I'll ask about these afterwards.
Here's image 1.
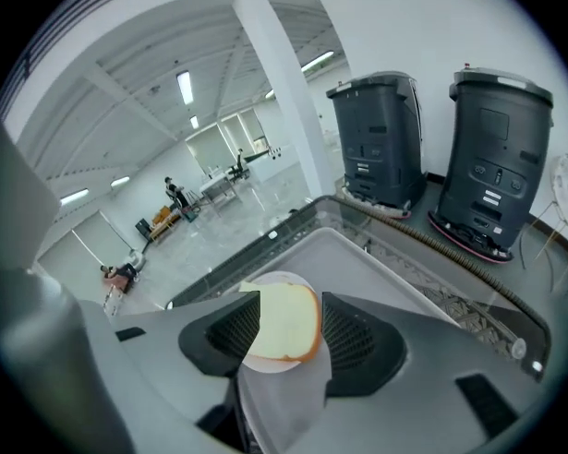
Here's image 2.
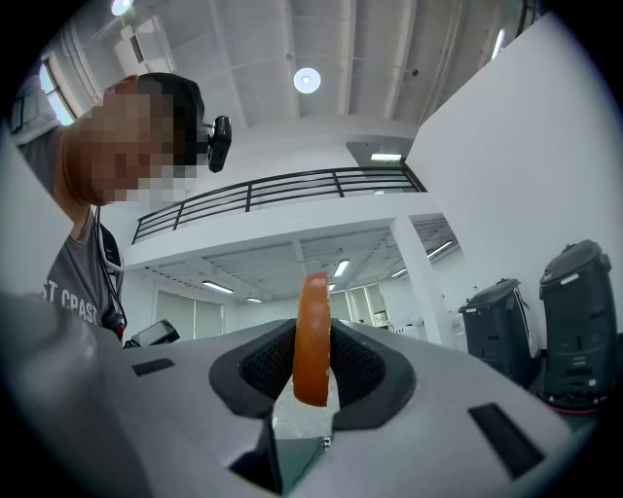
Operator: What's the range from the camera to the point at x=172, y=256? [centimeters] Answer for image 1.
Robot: 276cm, roughly.
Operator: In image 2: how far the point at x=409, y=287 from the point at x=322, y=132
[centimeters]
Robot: It's about 733cm.
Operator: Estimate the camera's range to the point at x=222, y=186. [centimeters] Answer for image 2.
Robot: The point at x=222, y=186 sits about 259cm away.
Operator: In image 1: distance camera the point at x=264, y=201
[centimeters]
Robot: It's 293cm away.
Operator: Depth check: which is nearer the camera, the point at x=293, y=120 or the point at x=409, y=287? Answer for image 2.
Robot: The point at x=293, y=120 sits closer.
